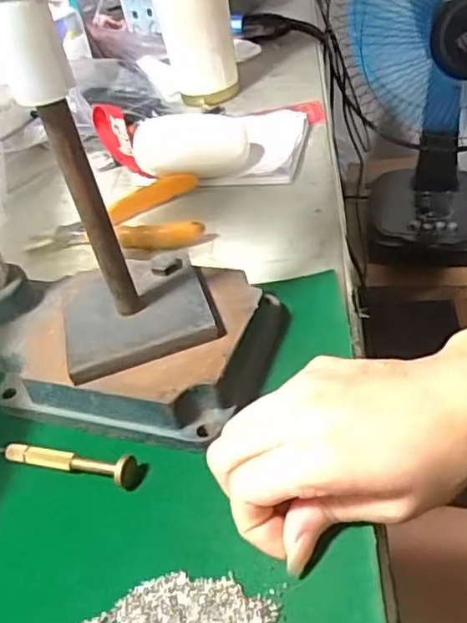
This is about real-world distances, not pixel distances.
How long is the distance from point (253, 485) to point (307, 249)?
0.21 m

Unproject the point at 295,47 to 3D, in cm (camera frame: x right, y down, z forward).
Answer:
(7.7, -33.1, 76.1)

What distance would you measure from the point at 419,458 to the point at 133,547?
5.42 inches

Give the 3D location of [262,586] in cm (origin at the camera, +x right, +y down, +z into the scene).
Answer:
(1.3, 11.5, 26.6)

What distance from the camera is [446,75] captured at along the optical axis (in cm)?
71.5

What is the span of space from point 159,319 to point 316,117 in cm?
34.5

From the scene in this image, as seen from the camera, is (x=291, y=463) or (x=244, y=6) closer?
(x=291, y=463)

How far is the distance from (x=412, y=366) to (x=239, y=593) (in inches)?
4.79

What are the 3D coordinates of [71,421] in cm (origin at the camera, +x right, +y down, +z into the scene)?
(-8.9, 6.0, 35.0)

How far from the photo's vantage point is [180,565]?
280 millimetres

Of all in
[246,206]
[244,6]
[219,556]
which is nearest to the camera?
[219,556]

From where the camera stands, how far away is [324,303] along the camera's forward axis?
0.38 m

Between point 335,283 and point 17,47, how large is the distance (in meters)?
0.23

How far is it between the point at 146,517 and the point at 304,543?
0.08 meters

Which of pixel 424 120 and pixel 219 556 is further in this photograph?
pixel 424 120

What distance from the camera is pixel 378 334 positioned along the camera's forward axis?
87.7 centimetres

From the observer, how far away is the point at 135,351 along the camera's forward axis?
12.94 inches

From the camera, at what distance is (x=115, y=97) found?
62.9 cm

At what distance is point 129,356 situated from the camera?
1.079 feet

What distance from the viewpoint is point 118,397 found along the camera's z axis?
1.063ft

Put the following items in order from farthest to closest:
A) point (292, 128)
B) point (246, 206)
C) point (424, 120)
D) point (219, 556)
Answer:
point (424, 120), point (292, 128), point (246, 206), point (219, 556)

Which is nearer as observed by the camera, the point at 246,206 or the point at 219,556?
the point at 219,556

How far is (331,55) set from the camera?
2.539 feet
